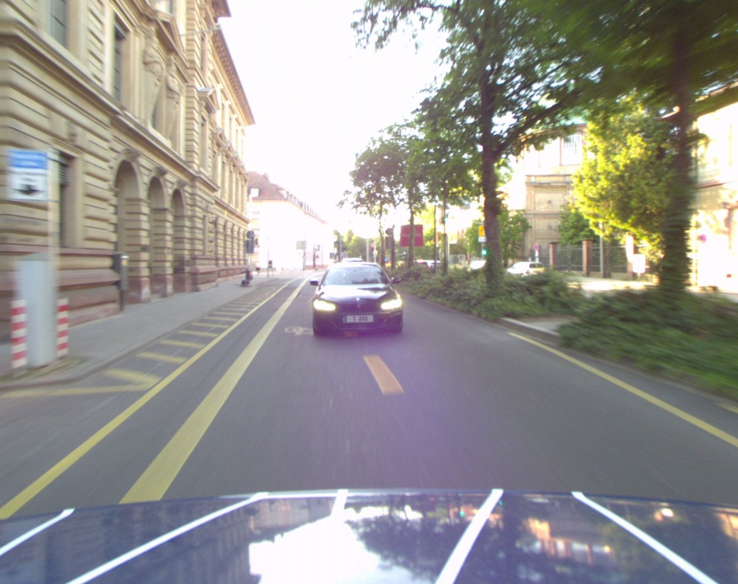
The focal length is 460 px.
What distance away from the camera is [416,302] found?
1718 centimetres

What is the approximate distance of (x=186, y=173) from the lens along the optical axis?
19882 mm

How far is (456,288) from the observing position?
14948 millimetres

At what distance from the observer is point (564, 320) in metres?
10.6

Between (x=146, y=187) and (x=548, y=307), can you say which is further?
(x=146, y=187)

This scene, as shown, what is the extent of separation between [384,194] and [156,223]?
15.0 metres

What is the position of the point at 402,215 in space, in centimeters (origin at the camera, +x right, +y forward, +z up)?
(218, 3152, 536)

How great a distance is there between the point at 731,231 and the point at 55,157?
30.7m

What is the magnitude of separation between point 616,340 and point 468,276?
8.92m

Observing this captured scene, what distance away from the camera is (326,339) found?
9568 millimetres

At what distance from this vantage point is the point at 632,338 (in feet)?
22.6

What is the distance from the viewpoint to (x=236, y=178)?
39160mm

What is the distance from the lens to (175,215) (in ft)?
66.9

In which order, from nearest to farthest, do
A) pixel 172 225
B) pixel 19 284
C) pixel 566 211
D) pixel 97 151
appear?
pixel 19 284, pixel 97 151, pixel 172 225, pixel 566 211

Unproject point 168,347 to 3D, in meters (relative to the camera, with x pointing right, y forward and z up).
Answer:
(-4.14, 9.27, -1.11)

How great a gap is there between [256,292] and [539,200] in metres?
36.0

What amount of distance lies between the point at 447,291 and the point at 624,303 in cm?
804

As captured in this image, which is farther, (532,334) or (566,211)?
(566,211)

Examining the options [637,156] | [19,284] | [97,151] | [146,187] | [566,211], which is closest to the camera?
[19,284]

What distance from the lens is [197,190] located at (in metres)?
21.4

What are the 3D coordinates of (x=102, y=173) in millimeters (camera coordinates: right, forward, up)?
(-7121, 11570, 3147)

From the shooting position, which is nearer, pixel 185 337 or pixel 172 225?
pixel 185 337

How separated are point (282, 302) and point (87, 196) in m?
8.68
